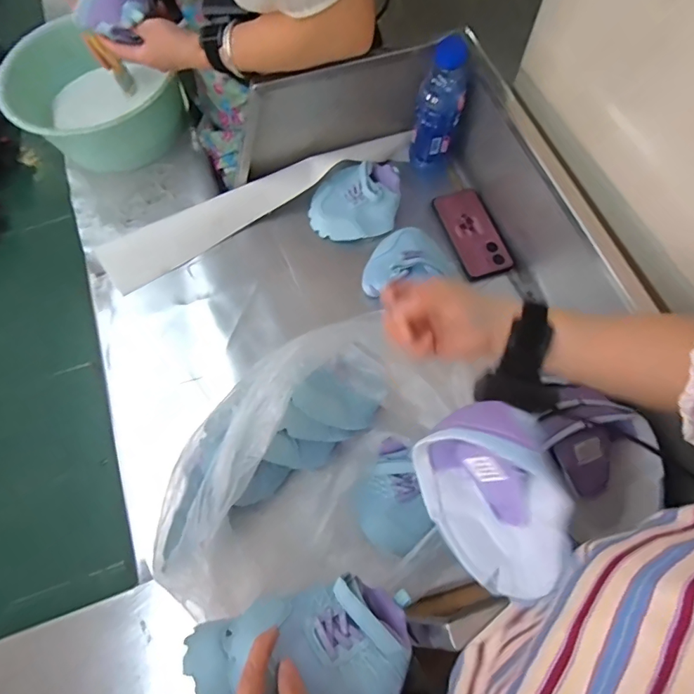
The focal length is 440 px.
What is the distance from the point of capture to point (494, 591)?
363mm

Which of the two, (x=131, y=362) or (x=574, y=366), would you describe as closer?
(x=574, y=366)

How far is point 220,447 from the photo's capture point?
461 millimetres

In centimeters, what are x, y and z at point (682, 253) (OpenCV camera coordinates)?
(36.2, -10.1, 47.6)

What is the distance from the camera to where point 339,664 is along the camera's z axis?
0.370 m

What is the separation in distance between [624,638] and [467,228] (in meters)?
0.612

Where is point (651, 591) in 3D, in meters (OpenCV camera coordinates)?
(0.149, 0.120, 0.216)

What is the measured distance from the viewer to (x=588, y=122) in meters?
0.529

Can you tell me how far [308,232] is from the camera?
739 mm

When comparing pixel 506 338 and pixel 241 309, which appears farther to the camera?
pixel 241 309

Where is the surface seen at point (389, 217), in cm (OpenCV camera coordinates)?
(7.0, -21.3, 72.5)

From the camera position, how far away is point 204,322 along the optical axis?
70.5cm

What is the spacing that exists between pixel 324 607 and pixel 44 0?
143.2 centimetres

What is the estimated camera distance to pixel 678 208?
1.529ft

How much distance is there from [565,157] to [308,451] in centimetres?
51.7

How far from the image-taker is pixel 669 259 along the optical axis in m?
0.493

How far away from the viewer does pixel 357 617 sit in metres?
0.395

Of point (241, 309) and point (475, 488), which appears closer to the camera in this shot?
point (475, 488)

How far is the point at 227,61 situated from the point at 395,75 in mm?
263

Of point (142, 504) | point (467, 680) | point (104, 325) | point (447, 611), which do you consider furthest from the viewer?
point (104, 325)

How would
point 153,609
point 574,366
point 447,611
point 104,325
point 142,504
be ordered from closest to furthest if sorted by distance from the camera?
point 574,366 → point 447,611 → point 153,609 → point 142,504 → point 104,325

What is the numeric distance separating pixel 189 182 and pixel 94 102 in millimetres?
275

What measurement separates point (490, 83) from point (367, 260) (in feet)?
0.969
